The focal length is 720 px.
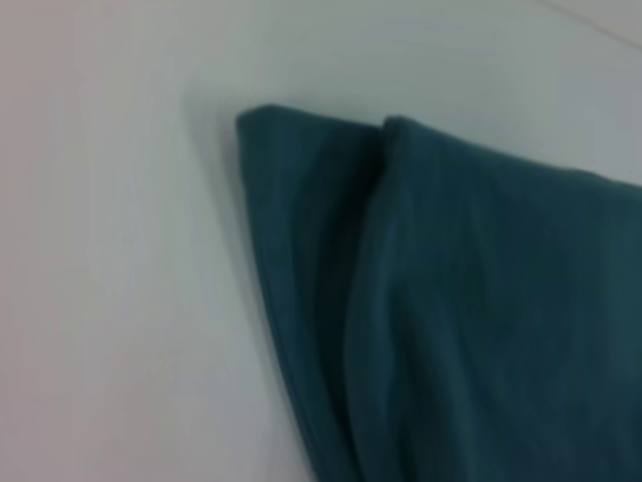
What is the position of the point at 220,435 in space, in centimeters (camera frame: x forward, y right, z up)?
(18.8, -2.6, -5.1)

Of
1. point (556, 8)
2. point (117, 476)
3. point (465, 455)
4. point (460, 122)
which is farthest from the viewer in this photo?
point (556, 8)

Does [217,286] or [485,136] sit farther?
[485,136]

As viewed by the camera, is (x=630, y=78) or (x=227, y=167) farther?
(x=630, y=78)

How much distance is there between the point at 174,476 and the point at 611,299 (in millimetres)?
174

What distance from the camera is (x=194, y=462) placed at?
0.182 metres

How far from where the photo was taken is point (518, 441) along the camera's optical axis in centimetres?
23.2

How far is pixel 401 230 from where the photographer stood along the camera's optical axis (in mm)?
227

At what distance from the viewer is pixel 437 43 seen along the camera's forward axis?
29.3 centimetres

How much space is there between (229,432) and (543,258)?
0.130m

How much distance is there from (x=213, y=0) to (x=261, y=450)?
14.7 centimetres

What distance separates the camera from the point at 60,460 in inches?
6.60

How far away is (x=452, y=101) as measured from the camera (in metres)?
0.284

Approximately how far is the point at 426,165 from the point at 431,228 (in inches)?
0.81

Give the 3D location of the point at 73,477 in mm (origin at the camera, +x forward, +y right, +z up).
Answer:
(167, -57, -54)

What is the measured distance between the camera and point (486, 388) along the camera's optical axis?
0.760ft

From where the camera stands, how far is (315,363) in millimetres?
206

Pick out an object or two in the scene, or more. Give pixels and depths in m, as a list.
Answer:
- shirt (518, 332): 0.244 m
